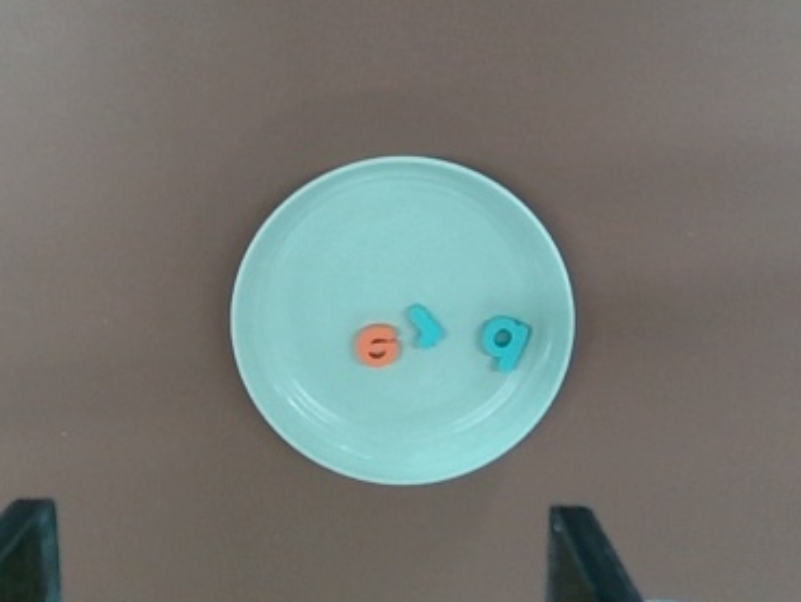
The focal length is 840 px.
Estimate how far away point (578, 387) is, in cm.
51.4
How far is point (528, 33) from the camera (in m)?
0.478
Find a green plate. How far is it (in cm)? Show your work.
Position in the image: (387, 235)
Endpoints: (233, 320), (574, 320)
Apparent size = 574 − 233 = 341 px
Real size ≈ 20.0 cm
Distance from the camera = focal length × real size ÷ apparent size = 840 × 20.0 ÷ 341 = 49.3 cm
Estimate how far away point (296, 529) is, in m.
0.542
